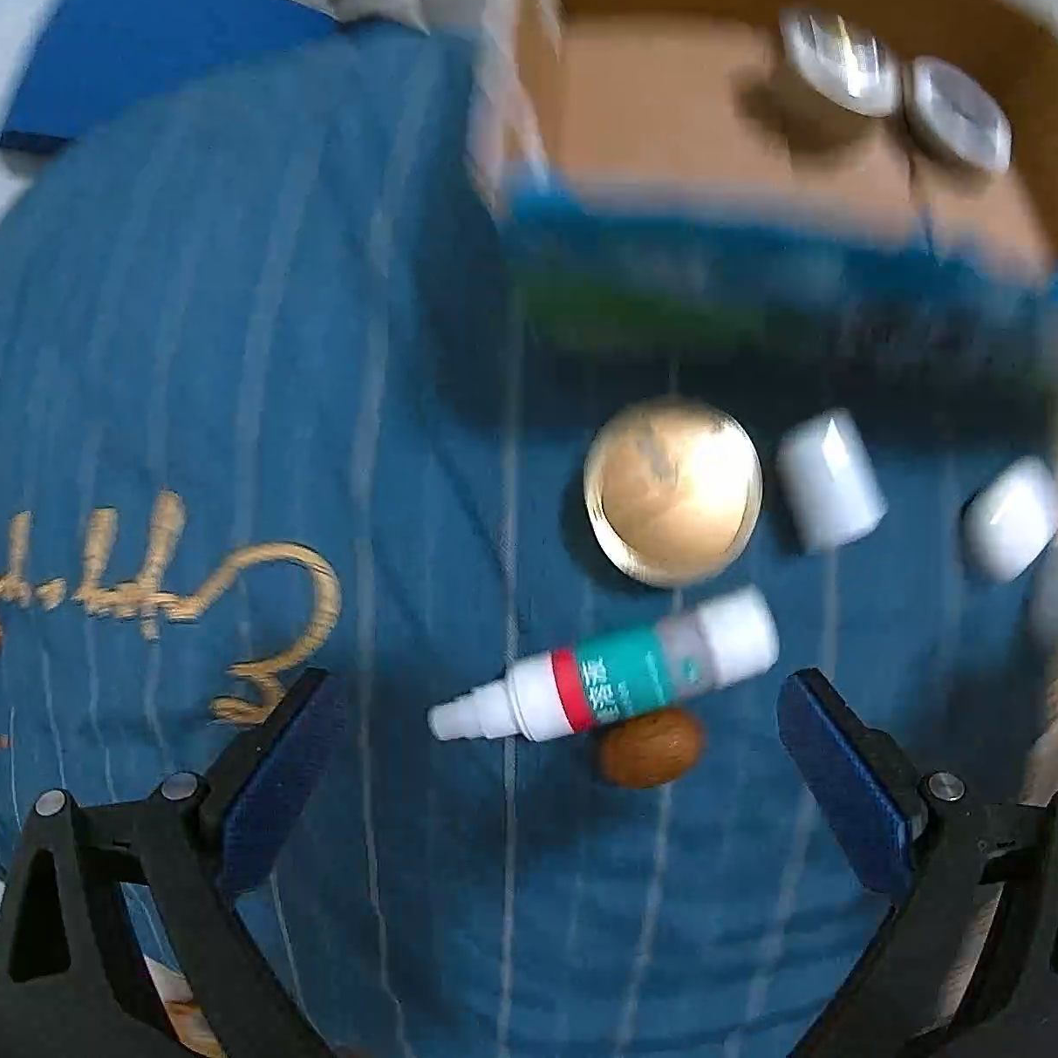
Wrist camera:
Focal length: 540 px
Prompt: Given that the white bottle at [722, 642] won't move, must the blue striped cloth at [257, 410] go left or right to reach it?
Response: right

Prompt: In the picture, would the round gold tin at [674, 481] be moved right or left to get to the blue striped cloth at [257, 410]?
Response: left

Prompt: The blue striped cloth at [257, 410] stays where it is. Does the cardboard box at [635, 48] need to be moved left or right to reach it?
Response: left

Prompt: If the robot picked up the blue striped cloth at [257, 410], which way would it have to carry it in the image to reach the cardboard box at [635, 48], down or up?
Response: up

